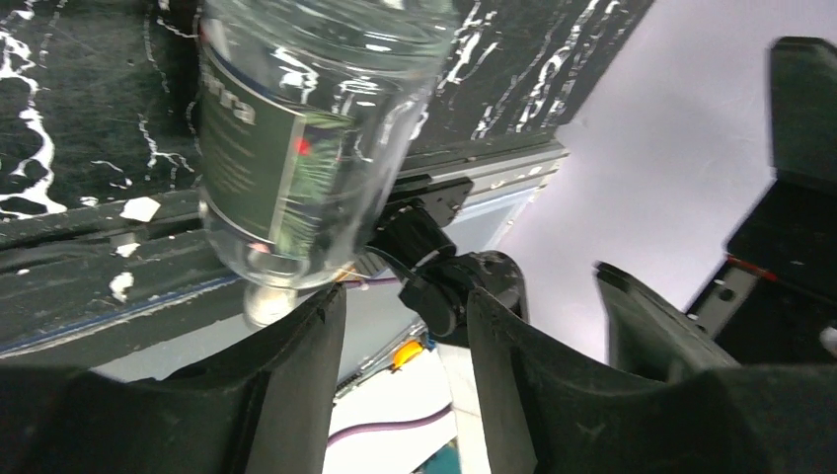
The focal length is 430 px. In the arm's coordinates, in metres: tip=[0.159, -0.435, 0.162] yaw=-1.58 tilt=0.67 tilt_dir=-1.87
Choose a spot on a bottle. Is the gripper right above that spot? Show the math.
Bottle: pixel (291, 197)
Spot straight below the gripper: (225, 70)
Error right in the image ≈ -0.010 m (as if seen from straight overhead; perspective puts the point's pixel right of the landing spot)
Error up in the image ≈ -0.011 m
Image right, in the arm's axes = (cos(yaw), sin(yaw)) = (cos(-1.58), sin(-1.58)) = (-0.009, -1.000)
Image up, in the arm's axes = (-sin(yaw), cos(yaw)) = (1.000, -0.009)
Move = error right × image right + error up × image up = -0.010 × (-0.009, -1.000) + (-0.011) × (1.000, -0.009) = (-0.011, 0.010) m
New position = tip + move = (0.159, -0.435) + (-0.011, 0.010) = (0.148, -0.425) m
Length of the move = √((-0.011)² + 0.010²) = 0.015 m
Lined up (within 0.02 m)? 0.015 < 0.02, so yes
